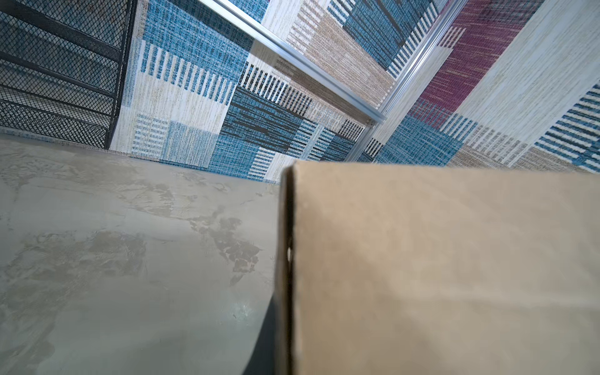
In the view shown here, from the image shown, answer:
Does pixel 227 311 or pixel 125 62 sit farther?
pixel 125 62

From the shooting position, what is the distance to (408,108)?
2.542 ft

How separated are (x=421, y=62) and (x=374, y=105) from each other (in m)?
0.20

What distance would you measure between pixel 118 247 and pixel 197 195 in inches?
8.08

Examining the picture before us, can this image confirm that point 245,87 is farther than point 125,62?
Yes

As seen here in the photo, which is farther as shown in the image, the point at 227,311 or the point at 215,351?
the point at 227,311

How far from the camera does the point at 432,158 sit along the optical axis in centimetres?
69.5

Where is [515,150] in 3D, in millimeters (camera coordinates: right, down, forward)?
(591, -74, 544)

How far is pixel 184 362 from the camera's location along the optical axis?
0.28 metres

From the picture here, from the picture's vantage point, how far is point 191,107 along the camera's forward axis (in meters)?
0.55

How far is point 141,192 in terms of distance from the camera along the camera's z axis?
451 millimetres

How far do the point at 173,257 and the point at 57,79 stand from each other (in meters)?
0.39

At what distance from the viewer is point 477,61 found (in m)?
0.63

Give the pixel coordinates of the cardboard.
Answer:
(438,276)

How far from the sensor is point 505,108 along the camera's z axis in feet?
1.86

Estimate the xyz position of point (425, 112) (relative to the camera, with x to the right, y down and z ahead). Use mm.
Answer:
(477, -221, 727)

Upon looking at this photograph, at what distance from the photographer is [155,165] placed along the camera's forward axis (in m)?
0.54

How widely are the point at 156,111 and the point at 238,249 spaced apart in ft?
1.23
